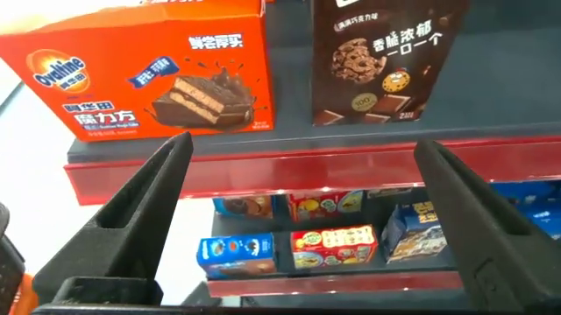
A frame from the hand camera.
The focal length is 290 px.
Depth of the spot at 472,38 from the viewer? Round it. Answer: Around 30 cm.
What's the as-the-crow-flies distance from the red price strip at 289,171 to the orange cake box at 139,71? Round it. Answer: Around 13 cm.
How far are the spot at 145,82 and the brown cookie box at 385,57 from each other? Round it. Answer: Around 17 cm.
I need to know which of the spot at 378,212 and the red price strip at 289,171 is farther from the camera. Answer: The spot at 378,212.
